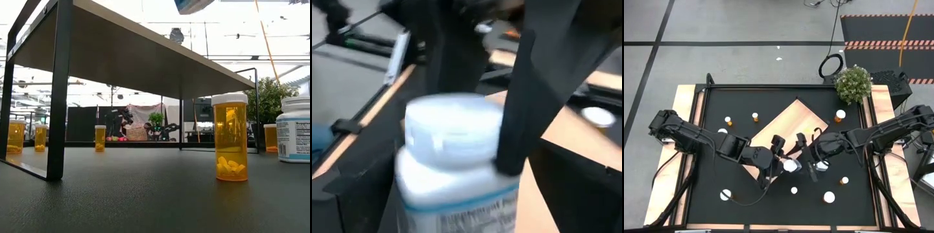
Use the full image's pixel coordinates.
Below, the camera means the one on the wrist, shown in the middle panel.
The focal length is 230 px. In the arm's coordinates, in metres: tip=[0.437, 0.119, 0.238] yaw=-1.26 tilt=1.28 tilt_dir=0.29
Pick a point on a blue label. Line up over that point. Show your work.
Blue label: at (459, 206)
Spot straight below the gripper: (462, 146)
Offset right in the image ≈ -0.004 m
Offset up in the image ≈ -0.032 m
Image right, in the arm's axes = (cos(yaw), sin(yaw)) = (cos(-1.26), sin(-1.26)) = (0.306, -0.952)
Image up, in the arm's axes = (-sin(yaw), cos(yaw)) = (0.952, 0.306)
Move = offset right × image right + offset up × image up = -0.004 × (0.306, -0.952) + (-0.032) × (0.952, 0.306) = (-0.032, -0.006) m
Goal = tip + move = (0.437, 0.119) + (-0.032, -0.006) = (0.405, 0.113) m
Length of the move = √((-0.032)² + (-0.006)²) = 0.033 m
Already lined up (within 0.02 m)? 0.033 ≥ 0.02, so no
